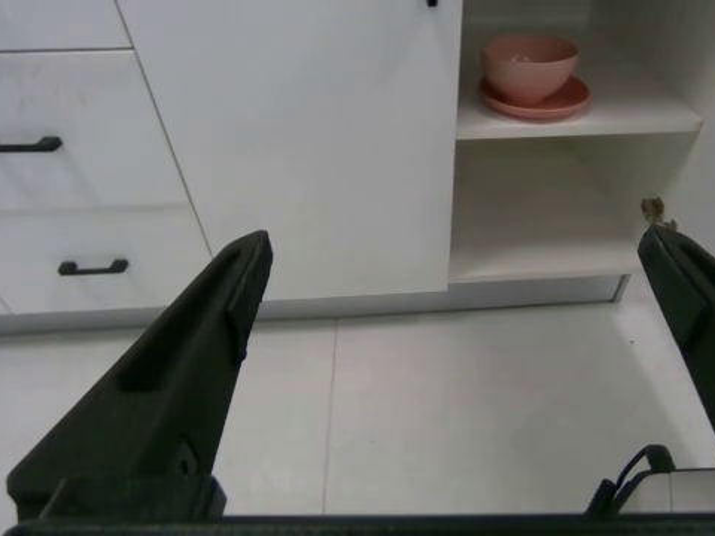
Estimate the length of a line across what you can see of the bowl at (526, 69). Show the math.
Physical size ≈ 12.7 cm
Edge pixels: (483, 69), (572, 69)
Apparent size = 572 - 483 = 89 px
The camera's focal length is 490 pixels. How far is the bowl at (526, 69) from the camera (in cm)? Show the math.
Distance from the camera = focal length * physical size / apparent size = 490 * 12.7 / 89 = 69.9 cm
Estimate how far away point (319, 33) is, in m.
0.576
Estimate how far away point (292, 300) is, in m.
0.831
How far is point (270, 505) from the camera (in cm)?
70.4
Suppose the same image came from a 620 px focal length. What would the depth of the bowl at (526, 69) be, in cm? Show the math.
Distance from the camera = focal length * physical size / apparent size = 620 * 12.7 / 89 = 88.5 cm
